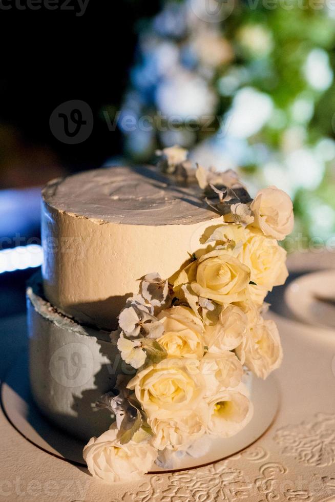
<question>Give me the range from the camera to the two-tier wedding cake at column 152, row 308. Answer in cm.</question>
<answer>Approximately 69.0 cm</answer>
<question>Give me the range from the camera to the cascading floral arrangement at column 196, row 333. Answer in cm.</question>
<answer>Approximately 66.9 cm</answer>
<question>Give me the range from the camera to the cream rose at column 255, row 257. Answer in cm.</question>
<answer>Approximately 71.6 cm</answer>
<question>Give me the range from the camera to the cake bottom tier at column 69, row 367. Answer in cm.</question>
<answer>Approximately 73.5 cm</answer>
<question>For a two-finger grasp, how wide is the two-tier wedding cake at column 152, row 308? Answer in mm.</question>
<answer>Approximately 216 mm</answer>
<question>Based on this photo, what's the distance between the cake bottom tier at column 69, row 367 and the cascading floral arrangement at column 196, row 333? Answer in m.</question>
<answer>Approximately 0.133 m</answer>
